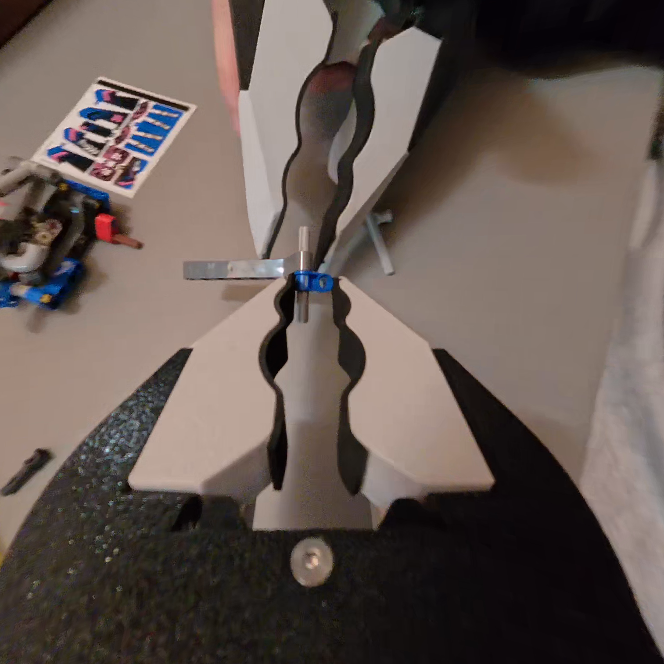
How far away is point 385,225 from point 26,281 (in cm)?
19.2

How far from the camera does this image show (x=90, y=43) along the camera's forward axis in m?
0.251

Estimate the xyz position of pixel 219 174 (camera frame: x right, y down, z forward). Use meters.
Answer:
(-0.071, -0.099, 0.213)

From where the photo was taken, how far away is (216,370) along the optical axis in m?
0.088

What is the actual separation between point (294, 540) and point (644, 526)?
0.825 feet

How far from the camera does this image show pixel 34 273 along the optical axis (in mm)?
173

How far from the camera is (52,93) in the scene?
0.783 feet

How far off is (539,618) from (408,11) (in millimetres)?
177

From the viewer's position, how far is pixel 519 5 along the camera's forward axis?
192mm

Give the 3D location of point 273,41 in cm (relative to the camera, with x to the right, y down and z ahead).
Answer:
(-2.1, -10.2, 11.9)

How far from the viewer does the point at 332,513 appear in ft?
0.523

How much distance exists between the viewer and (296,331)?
18.3 centimetres

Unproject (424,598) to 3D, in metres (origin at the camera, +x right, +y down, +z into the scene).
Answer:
(0.012, 0.035, 0.049)

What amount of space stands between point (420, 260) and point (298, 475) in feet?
0.410

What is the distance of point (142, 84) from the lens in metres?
0.237

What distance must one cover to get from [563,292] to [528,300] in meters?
0.018

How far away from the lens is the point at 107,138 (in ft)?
0.738

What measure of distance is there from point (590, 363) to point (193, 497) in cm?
18.3
